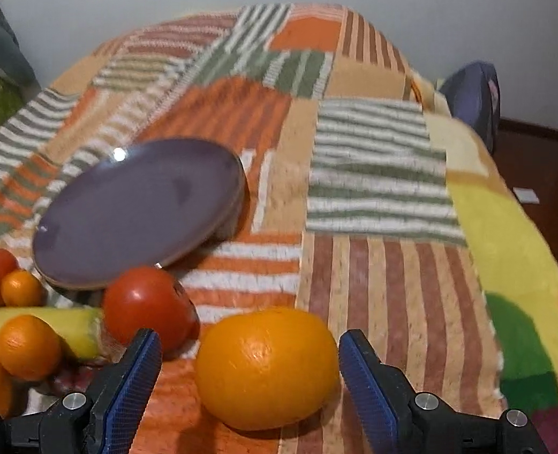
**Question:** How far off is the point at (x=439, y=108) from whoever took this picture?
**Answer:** ~49.4 centimetres

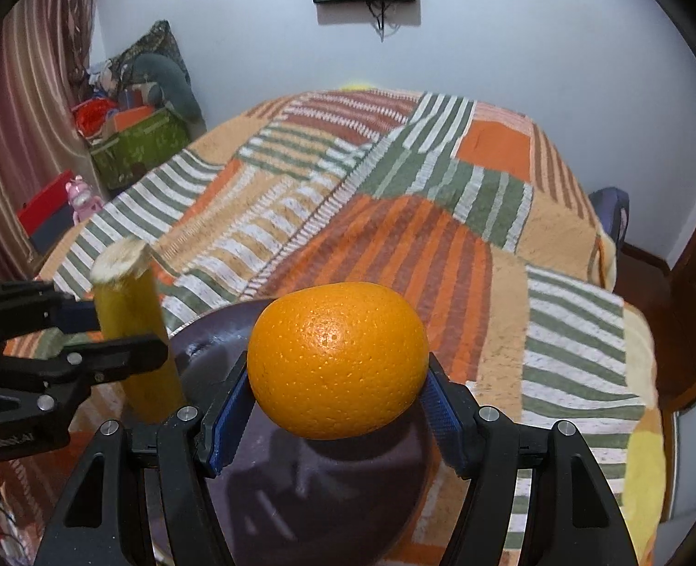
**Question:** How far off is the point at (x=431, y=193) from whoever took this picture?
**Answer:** ~27.6 centimetres

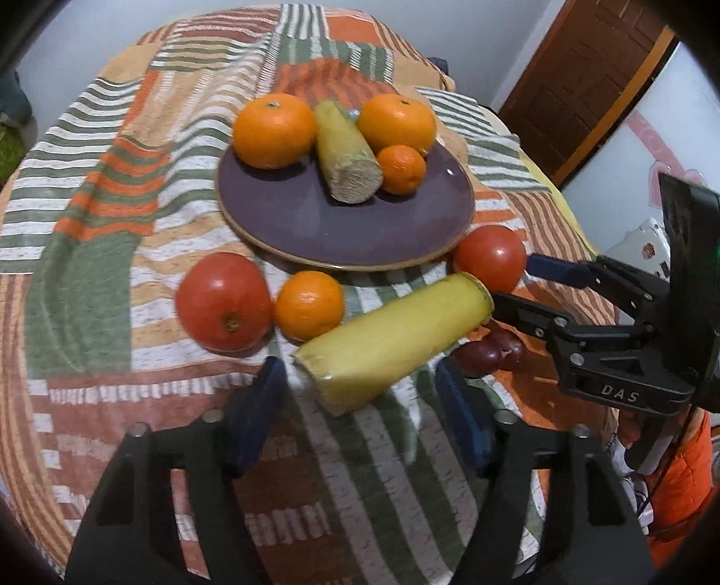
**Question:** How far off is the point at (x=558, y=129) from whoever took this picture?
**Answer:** ~127.6 centimetres

